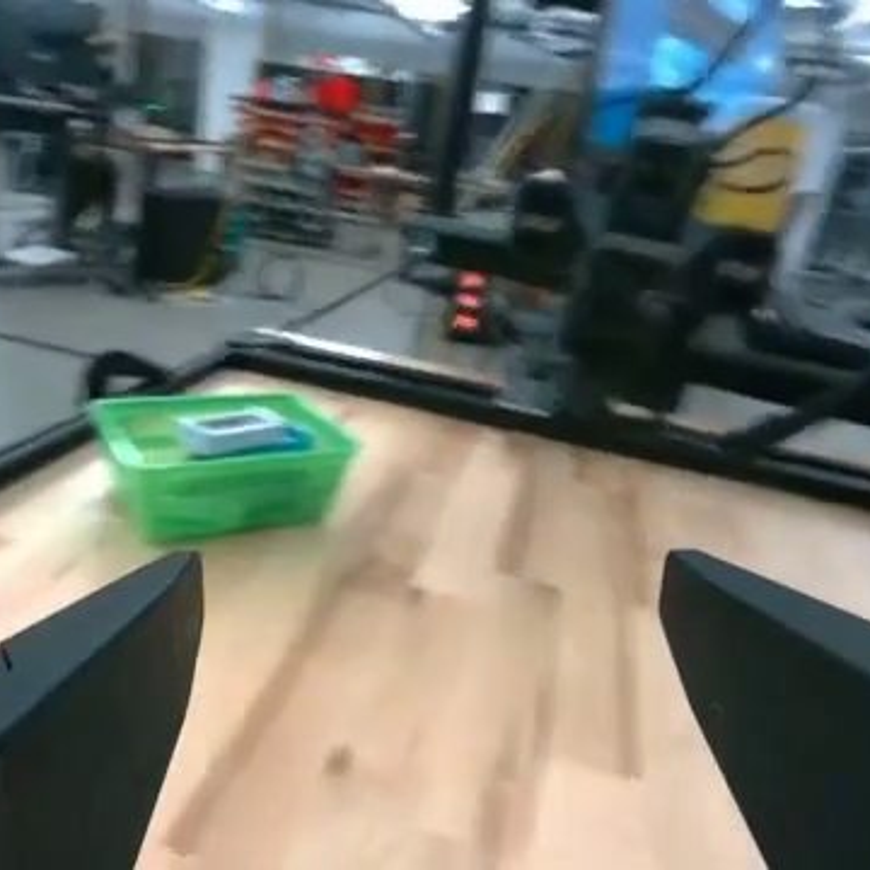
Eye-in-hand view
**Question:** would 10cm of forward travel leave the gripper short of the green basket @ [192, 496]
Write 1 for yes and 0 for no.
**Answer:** 1

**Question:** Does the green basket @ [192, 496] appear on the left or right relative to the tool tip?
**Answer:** Looks like left.

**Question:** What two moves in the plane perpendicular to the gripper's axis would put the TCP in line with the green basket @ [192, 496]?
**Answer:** It's 11.7cm to the left and 13.6cm down.

